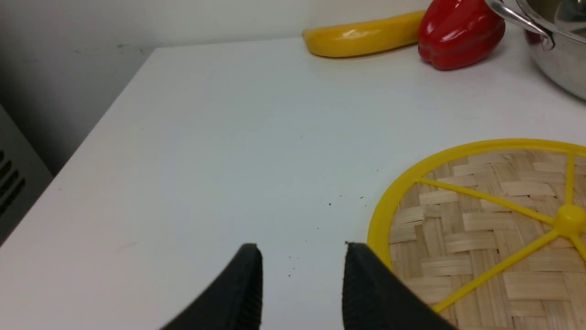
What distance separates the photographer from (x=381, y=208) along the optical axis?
0.967ft

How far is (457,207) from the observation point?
278 millimetres

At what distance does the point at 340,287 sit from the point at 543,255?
120 millimetres

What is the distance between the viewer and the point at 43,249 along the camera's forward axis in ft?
1.07

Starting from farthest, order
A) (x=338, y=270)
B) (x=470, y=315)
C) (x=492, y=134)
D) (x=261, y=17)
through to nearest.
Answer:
(x=261, y=17) > (x=492, y=134) > (x=338, y=270) > (x=470, y=315)

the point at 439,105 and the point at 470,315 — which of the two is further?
the point at 439,105

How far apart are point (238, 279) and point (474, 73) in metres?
0.42

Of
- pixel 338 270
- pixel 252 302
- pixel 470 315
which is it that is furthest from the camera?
pixel 338 270

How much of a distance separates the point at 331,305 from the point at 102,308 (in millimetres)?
155

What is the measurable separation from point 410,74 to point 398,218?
22.7 centimetres

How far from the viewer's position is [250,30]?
56.6 centimetres

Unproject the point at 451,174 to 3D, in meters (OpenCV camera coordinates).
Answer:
(0.116, 0.003, 0.308)

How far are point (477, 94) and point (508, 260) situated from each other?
22.3 centimetres

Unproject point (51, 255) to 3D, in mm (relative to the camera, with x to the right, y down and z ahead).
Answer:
(-189, 66, 322)

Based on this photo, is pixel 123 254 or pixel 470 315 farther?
pixel 123 254

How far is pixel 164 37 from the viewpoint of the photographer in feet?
1.92

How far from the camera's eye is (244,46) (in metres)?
0.56

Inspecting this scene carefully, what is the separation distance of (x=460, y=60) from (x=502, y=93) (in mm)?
59

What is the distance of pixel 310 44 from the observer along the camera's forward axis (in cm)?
51.1

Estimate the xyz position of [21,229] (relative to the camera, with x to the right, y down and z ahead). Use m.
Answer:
(-0.230, 0.050, 0.348)

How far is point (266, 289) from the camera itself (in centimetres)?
27.6

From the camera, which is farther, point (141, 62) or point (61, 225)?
point (141, 62)

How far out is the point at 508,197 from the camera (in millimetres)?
276
